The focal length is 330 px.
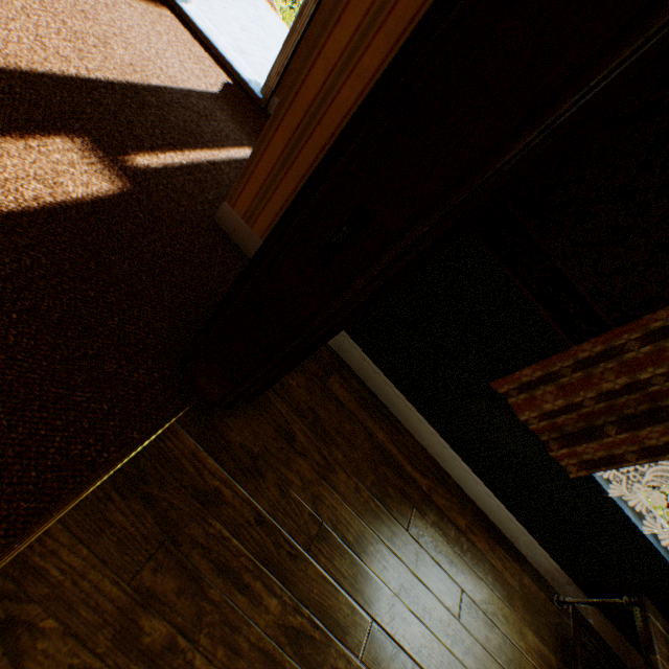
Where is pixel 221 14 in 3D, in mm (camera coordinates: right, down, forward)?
(-1306, -3689, 3852)

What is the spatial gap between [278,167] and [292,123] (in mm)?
224

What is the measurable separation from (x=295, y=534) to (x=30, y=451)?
41.2 inches

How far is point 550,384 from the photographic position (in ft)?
5.38

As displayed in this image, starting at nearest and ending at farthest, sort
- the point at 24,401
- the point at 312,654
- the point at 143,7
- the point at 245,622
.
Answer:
the point at 24,401 → the point at 245,622 → the point at 312,654 → the point at 143,7

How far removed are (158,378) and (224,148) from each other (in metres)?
2.00

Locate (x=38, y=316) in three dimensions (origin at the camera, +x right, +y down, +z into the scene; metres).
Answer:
(-1.15, -0.07, 1.30)

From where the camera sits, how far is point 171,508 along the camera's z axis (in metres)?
1.26

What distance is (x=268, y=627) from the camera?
1263 millimetres

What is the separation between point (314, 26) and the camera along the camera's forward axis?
9.39 ft

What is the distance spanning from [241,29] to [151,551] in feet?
17.3

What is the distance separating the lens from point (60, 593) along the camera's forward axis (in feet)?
3.25

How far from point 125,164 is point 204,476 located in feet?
5.87

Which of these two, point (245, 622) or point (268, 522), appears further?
point (268, 522)

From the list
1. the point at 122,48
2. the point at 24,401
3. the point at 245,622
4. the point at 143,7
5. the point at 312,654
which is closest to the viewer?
the point at 24,401

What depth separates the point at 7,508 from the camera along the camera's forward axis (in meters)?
1.01

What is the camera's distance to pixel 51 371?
124 centimetres

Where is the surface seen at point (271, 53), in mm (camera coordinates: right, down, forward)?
(-796, -3533, 4211)

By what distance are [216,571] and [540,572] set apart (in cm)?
241

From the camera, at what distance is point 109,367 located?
4.48 ft

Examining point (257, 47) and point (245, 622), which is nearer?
point (245, 622)

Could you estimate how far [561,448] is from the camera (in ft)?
5.72
